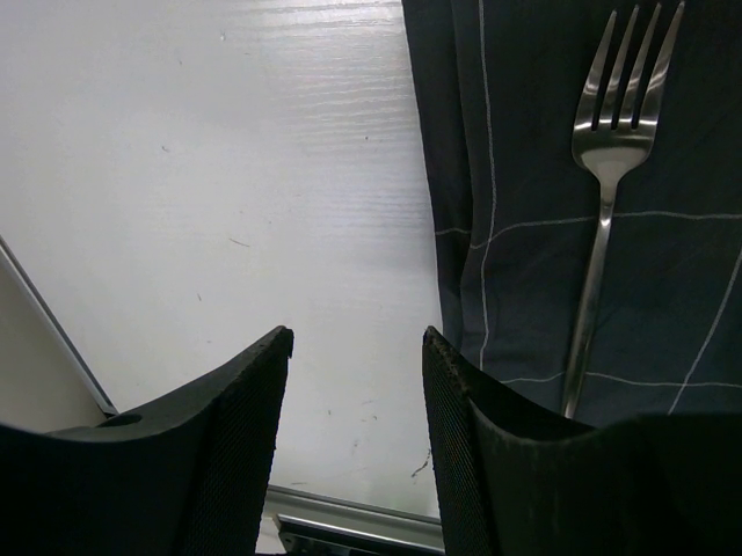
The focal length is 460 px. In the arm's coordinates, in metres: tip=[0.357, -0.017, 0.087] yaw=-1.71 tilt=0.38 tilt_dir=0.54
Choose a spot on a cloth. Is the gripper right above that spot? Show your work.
Cloth: pixel (501, 66)
Going straight down, the gripper lands at: (399, 231)
Error right in the picture ≈ 0.035 m
Error up in the picture ≈ 0.074 m
Picture right, in the arm's axes = (cos(yaw), sin(yaw)) = (cos(-1.71), sin(-1.71)) = (-0.139, -0.990)
Picture up, in the arm's axes = (-sin(yaw), cos(yaw)) = (0.990, -0.139)
Move = error right × picture right + error up × picture up = 0.035 × (-0.139, -0.990) + 0.074 × (0.990, -0.139) = (0.068, -0.045) m
Goal = tip + move = (0.357, -0.017) + (0.068, -0.045) = (0.425, -0.062) m
Distance to move = √(0.068² + (-0.045)²) = 0.082 m
Lined up (within 0.02 m)? 0.082 ≥ 0.02, so no
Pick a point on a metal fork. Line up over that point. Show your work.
Metal fork: pixel (609, 147)
Going straight down, the gripper lands at: (399, 231)
Error right in the picture ≈ 0.076 m
Error up in the picture ≈ 0.048 m
Picture right, in the arm's axes = (cos(yaw), sin(yaw)) = (cos(-1.71), sin(-1.71)) = (-0.139, -0.990)
Picture up, in the arm's axes = (-sin(yaw), cos(yaw)) = (0.990, -0.139)
Move = error right × picture right + error up × picture up = 0.076 × (-0.139, -0.990) + 0.048 × (0.990, -0.139) = (0.037, -0.082) m
Goal = tip + move = (0.357, -0.017) + (0.037, -0.082) = (0.394, -0.099) m
Distance to move = √(0.037² + (-0.082)²) = 0.090 m
Lined up before moving (within 0.02 m)? 0.090 ≥ 0.02, so no
